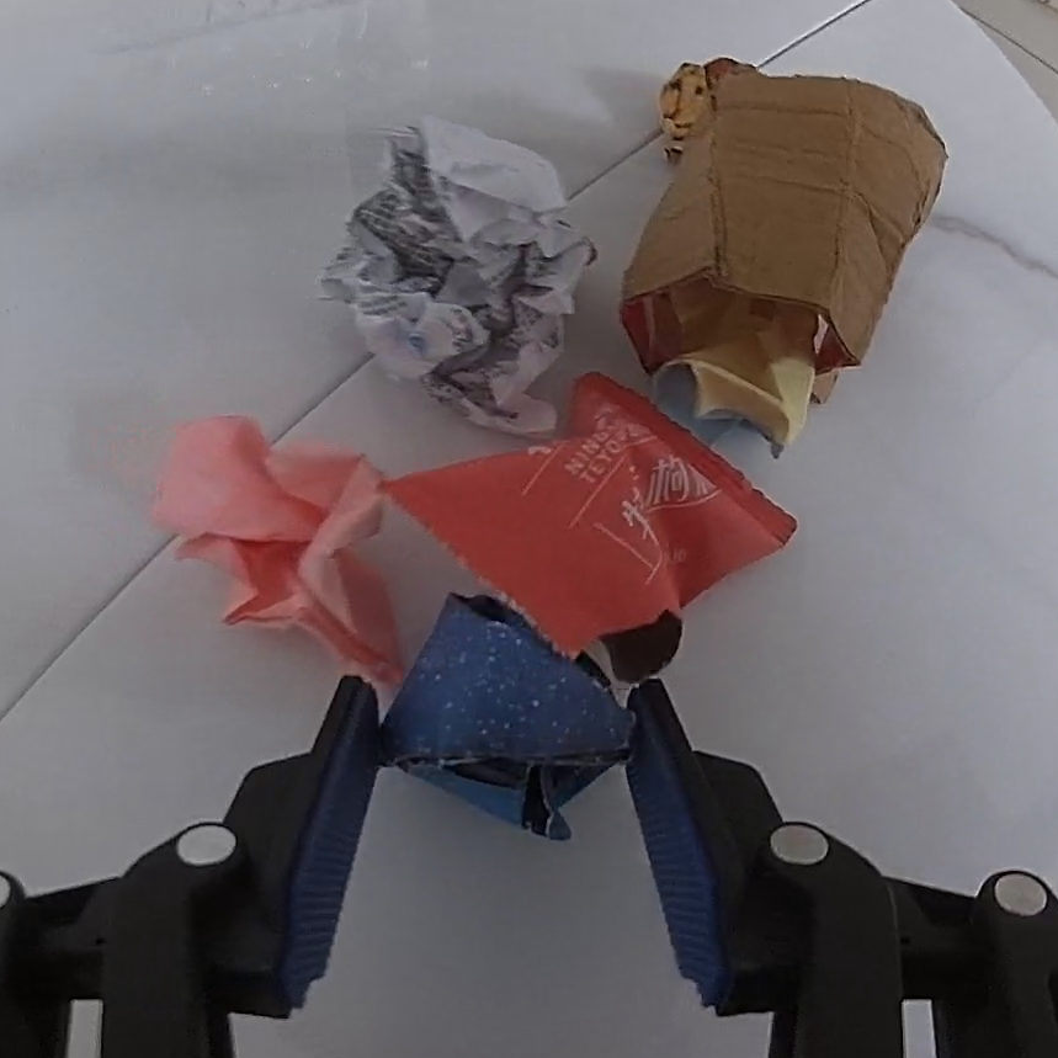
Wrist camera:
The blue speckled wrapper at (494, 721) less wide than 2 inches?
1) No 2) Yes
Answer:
2) Yes
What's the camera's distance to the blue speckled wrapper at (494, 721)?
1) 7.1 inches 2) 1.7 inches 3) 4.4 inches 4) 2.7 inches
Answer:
3) 4.4 inches
